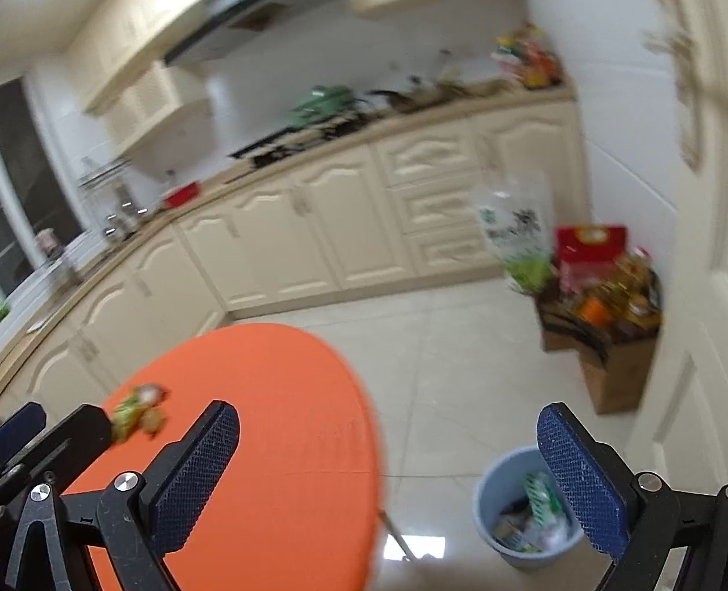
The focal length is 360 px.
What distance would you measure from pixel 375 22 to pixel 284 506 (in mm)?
1988

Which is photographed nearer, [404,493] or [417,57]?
[404,493]

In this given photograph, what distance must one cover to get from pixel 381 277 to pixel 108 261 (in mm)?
1364

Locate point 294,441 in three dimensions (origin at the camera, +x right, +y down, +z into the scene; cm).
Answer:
(-6.8, 13.9, 31.7)

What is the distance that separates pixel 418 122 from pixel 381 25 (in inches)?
30.59

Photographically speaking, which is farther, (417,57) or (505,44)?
(417,57)

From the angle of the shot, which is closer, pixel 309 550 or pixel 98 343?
pixel 309 550

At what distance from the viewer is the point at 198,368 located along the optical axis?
1.589 ft

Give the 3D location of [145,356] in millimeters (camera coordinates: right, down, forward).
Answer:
(-1069, 288, 1494)

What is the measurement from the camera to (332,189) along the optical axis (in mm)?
1478

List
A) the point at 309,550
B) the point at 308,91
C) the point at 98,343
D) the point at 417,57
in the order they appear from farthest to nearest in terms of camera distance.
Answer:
the point at 308,91 > the point at 417,57 > the point at 98,343 > the point at 309,550

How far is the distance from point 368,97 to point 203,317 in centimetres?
150.2

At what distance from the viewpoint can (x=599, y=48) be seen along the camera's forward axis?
2.111 feet

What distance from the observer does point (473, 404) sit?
1.08 m

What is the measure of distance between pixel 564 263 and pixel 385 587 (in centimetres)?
107.2

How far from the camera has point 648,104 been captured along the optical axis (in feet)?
1.68

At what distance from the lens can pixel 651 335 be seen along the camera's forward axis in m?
0.67

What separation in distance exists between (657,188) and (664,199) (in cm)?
3.8

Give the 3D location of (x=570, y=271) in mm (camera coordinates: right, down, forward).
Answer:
(643, -80, 986)

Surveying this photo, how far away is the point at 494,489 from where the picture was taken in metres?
0.65

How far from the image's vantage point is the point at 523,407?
999 mm

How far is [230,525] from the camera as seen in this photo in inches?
9.96

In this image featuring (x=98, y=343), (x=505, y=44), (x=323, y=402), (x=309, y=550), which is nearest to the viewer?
(x=309, y=550)
